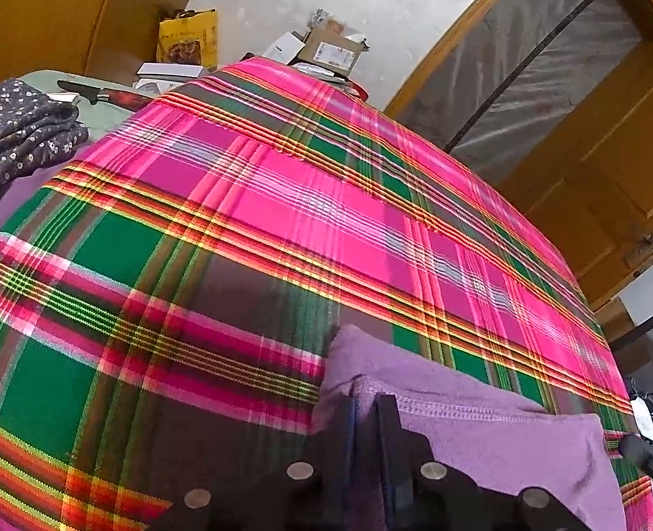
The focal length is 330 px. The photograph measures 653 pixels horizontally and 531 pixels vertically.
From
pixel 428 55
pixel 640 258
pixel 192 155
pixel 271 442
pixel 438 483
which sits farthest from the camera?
pixel 428 55

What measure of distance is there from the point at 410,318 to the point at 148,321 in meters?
0.15

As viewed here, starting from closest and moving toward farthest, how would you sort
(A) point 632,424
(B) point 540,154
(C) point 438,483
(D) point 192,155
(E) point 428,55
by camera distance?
(C) point 438,483
(D) point 192,155
(A) point 632,424
(E) point 428,55
(B) point 540,154

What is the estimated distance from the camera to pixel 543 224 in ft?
4.03

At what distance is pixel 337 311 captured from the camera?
0.17 metres

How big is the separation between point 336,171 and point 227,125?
0.336 ft

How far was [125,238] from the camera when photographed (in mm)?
140

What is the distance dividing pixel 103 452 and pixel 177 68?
128.2 cm

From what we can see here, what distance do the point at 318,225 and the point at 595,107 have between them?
5.975 ft

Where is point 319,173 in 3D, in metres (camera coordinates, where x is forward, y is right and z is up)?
(0.264, -0.007, 0.075)

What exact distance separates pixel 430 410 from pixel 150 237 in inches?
6.01

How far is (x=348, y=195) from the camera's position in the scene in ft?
0.86

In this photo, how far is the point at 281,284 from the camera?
16.8 centimetres

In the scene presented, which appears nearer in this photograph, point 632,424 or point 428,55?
point 632,424

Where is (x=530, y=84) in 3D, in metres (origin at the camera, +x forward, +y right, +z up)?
(1.288, 0.988, 0.988)

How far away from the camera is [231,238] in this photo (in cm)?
17.3

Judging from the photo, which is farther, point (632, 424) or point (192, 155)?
point (632, 424)

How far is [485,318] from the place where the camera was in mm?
248

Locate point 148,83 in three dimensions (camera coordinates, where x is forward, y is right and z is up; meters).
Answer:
(0.924, -0.636, 0.661)

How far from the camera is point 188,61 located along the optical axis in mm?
993

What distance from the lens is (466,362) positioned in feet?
0.66

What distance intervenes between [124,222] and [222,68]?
0.30m
